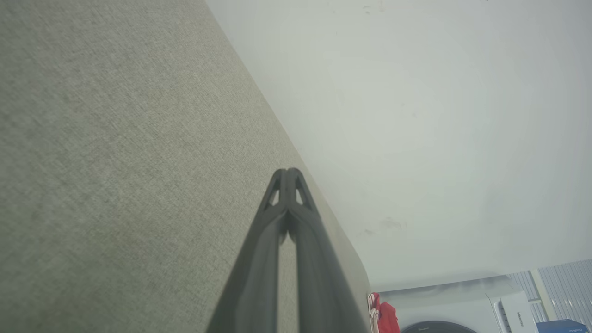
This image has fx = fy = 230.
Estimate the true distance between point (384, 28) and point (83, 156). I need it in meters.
0.601 meters
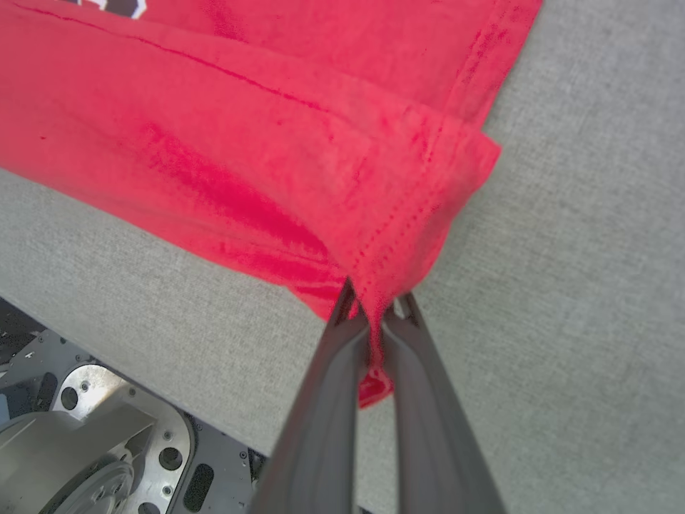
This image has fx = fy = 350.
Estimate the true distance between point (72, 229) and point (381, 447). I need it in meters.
0.183 meters
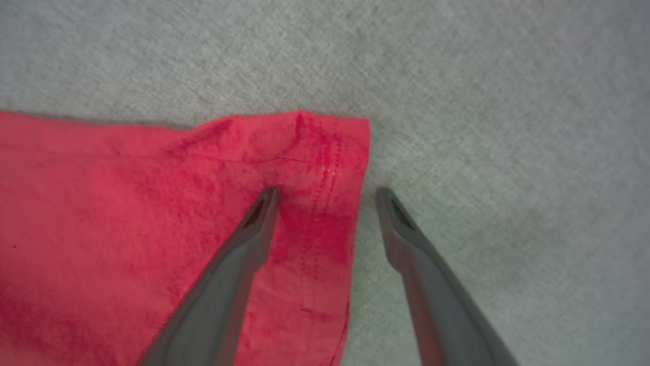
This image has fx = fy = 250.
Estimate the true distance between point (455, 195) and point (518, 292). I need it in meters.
0.072 meters
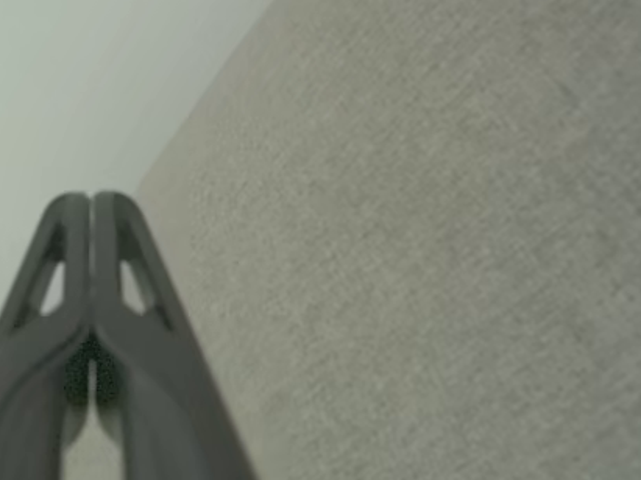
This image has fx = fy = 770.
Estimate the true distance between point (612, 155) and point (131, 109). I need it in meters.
0.530 meters
